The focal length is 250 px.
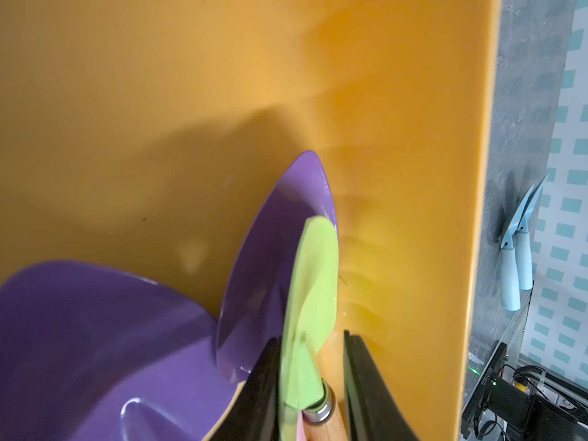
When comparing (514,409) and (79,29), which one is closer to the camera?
(79,29)

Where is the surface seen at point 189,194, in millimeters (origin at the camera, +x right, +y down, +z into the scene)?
(-37, -9, 90)

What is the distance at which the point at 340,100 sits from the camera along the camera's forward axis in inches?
3.80

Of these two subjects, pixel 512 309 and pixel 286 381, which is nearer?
pixel 286 381

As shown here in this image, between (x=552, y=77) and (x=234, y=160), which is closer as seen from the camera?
(x=234, y=160)

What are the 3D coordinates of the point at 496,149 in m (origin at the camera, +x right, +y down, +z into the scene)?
(0.240, -0.079, 0.273)

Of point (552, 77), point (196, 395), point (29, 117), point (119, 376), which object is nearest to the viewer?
point (29, 117)

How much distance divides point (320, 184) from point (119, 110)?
0.08m

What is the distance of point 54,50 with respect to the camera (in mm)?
64

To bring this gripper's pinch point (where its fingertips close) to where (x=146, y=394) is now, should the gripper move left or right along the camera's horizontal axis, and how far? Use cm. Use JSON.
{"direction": "left", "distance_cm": 5.9}

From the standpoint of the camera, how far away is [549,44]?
1.026ft

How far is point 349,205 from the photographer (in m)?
0.12

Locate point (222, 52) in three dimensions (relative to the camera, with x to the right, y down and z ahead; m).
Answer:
(-0.024, -0.053, 0.083)

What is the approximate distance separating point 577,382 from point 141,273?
42.38 inches

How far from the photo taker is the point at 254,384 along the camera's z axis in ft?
0.24

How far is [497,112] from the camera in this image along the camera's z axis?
253 mm

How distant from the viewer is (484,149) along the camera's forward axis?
0.07 meters

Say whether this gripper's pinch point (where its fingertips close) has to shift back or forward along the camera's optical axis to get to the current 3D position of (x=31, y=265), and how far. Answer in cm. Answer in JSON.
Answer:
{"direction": "back", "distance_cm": 2.4}

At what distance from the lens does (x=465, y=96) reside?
67mm

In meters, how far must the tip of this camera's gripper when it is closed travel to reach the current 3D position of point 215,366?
0.04

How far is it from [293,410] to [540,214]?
763 mm

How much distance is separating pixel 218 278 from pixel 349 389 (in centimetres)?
6.3

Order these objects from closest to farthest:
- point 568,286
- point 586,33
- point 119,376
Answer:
1. point 119,376
2. point 586,33
3. point 568,286

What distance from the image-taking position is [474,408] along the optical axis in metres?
0.45

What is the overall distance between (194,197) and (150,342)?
0.163 feet

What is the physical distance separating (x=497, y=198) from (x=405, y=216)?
31.5 centimetres

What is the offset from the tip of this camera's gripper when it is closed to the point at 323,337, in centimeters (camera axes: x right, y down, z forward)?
(0.9, 1.0, 3.5)
